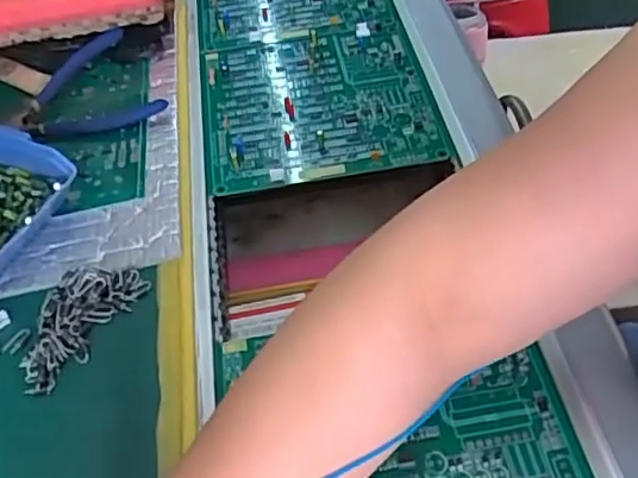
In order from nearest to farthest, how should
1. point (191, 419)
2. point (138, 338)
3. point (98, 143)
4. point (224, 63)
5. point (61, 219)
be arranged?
point (191, 419) → point (138, 338) → point (61, 219) → point (98, 143) → point (224, 63)

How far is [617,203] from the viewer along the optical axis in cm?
27.5

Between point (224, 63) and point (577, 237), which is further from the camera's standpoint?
point (224, 63)

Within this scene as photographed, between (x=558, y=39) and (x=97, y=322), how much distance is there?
2.483 ft

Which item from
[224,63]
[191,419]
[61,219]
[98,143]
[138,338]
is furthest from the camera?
[224,63]

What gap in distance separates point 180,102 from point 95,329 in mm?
210

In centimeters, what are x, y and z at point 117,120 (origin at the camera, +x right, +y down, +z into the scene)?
(-16.1, -9.5, 54.1)

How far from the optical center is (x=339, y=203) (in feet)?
2.07

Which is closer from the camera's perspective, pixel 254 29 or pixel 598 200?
pixel 598 200

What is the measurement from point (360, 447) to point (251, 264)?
11.88 inches

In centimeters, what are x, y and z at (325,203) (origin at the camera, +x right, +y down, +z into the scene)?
(0.6, -3.3, 63.1)

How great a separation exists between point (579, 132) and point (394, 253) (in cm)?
9.6

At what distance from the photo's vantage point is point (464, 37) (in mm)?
736

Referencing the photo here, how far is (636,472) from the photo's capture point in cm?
40.4

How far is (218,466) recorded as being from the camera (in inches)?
11.73

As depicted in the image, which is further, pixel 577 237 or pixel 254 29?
pixel 254 29

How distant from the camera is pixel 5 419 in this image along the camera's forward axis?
41.2cm

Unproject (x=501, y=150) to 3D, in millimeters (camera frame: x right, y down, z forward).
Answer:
(84, -42, 316)

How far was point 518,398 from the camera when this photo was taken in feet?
1.31

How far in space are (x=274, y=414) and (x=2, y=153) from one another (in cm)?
31.8

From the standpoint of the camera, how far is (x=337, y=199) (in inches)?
24.83

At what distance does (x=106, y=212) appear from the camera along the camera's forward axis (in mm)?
486

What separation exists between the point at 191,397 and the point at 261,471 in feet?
0.39
